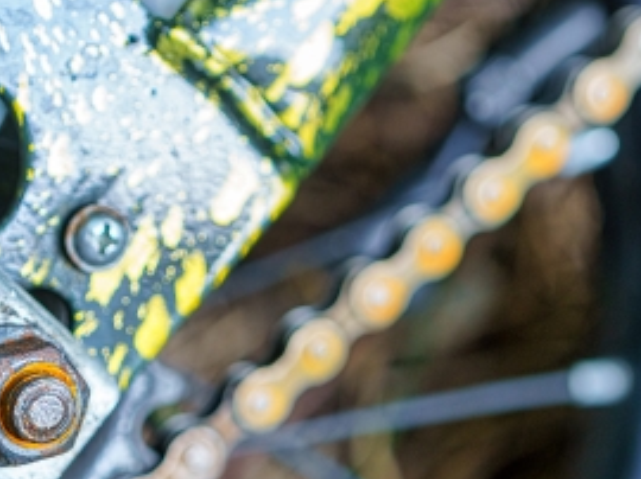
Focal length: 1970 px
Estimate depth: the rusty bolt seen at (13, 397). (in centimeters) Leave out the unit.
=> 22.9
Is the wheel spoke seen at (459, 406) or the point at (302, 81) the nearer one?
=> point at (302, 81)
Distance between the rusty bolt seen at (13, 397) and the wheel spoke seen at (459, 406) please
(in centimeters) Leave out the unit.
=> 14.8
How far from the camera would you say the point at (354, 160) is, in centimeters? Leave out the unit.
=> 38.8
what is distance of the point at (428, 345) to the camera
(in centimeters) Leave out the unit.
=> 38.8
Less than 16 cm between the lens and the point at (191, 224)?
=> No
